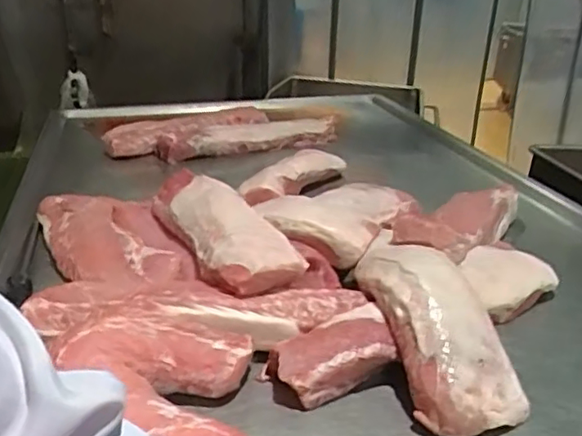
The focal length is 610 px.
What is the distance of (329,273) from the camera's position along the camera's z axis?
0.965m

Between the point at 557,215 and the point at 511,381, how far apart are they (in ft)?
2.412

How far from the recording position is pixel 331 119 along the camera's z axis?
71.03 inches

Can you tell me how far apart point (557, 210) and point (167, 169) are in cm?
92.2

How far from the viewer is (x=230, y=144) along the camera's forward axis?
1577 mm

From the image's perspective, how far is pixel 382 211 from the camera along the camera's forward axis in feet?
3.910

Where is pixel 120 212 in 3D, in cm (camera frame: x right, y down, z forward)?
(-32.5, -1.0, 115.8)

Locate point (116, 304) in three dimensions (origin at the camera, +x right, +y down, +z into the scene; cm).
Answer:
(-23.4, 11.6, 81.3)

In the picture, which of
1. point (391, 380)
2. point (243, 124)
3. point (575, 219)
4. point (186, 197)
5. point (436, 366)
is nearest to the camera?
point (436, 366)

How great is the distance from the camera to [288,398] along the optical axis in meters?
0.743

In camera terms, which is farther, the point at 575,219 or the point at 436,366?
the point at 575,219

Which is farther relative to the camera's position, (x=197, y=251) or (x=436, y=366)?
(x=197, y=251)

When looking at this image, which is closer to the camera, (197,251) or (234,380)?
(234,380)

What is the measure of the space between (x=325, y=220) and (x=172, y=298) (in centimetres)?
31.6

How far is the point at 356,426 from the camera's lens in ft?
2.373

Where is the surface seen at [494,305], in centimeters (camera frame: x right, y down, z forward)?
(31.4, 13.5, 93.5)

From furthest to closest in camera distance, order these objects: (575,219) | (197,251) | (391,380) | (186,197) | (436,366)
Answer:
(575,219), (186,197), (197,251), (391,380), (436,366)

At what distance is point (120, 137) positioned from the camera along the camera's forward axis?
5.071ft

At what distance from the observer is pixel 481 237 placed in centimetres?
110.2

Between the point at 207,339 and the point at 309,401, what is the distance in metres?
0.148

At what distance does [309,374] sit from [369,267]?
0.229 m

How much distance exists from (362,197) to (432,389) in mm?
583

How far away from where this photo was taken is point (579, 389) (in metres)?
0.817
